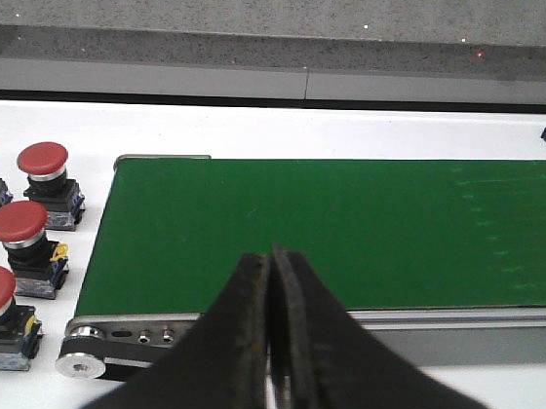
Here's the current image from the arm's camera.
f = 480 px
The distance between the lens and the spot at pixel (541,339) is 38.0 centimeters.
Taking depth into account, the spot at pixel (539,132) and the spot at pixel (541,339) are 29.7 centimeters apart.
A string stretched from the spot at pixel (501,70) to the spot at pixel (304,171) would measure 31.8 centimeters.
